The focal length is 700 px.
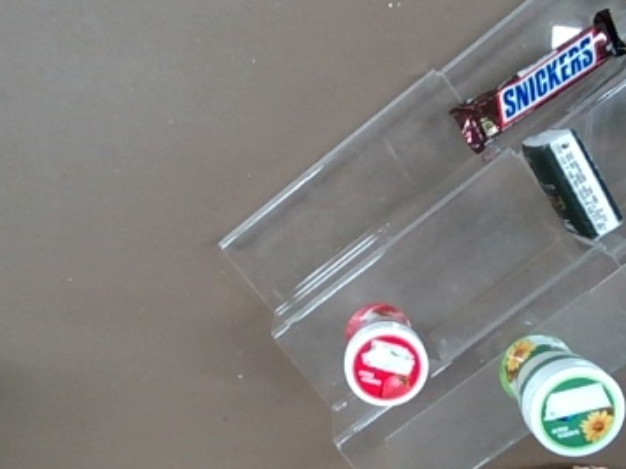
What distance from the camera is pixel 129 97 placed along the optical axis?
1.925 feet

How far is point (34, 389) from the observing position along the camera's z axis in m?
0.625

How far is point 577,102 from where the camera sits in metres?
0.556

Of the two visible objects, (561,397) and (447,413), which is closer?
(561,397)

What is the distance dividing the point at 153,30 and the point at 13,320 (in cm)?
27.6

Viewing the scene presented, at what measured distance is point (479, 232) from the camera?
598 millimetres

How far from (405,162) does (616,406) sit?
288 millimetres

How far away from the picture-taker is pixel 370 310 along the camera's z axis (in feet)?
1.496

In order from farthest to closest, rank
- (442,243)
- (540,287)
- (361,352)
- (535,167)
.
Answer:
(442,243), (540,287), (535,167), (361,352)

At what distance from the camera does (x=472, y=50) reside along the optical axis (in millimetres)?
570

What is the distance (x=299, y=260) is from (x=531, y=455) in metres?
0.281

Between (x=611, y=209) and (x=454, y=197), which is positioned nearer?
(x=611, y=209)

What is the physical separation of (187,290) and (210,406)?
108 millimetres

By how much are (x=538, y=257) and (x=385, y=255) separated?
13.4cm

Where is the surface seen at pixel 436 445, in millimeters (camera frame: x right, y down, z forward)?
(98, 168, 540)

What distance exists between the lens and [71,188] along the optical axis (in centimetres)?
59.9

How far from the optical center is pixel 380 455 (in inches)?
22.87

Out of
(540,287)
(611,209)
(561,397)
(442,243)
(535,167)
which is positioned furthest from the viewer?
(442,243)

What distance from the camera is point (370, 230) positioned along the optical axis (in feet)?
1.946

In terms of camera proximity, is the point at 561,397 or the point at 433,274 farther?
the point at 433,274

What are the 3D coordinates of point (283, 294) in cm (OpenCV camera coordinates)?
(-2.5, 5.2, 60.1)

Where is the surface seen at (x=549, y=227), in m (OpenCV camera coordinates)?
(0.203, -0.006, 0.595)
